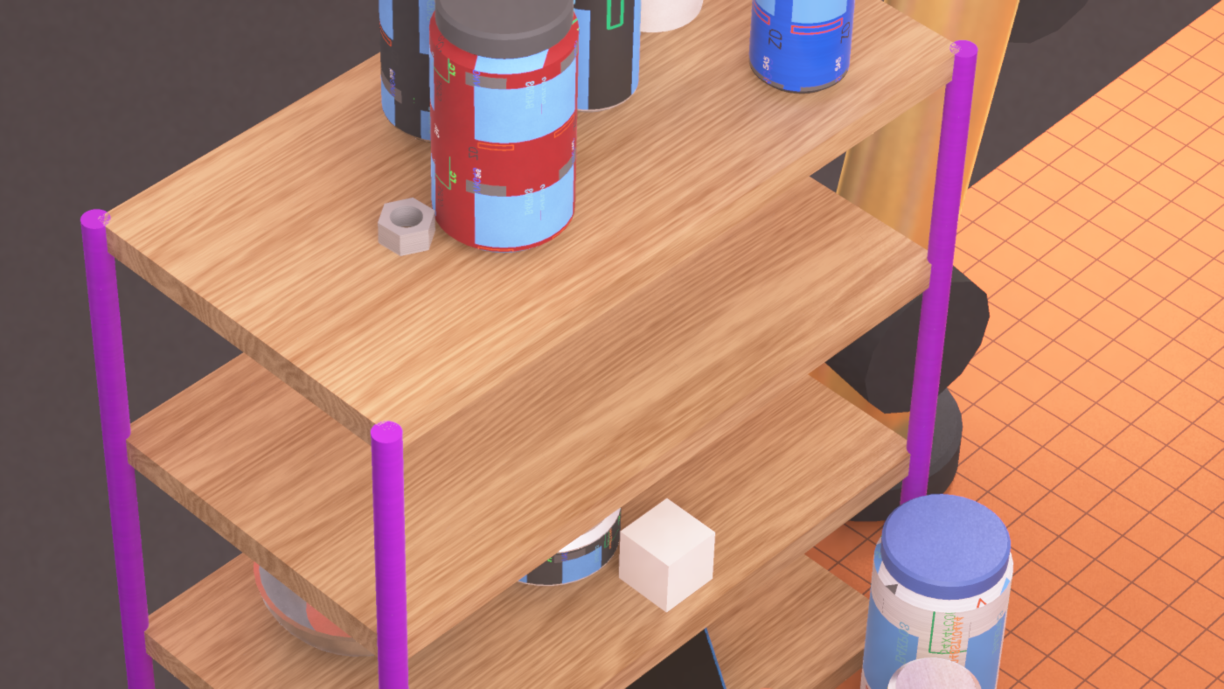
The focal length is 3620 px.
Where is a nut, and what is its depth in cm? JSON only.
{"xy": [406, 218], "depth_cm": 180.3}
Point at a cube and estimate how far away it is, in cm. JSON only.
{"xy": [666, 554], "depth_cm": 200.4}
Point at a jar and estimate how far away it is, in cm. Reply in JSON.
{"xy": [938, 589], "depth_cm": 206.9}
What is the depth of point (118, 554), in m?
1.960
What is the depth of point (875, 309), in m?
1.997
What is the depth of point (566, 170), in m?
1.773
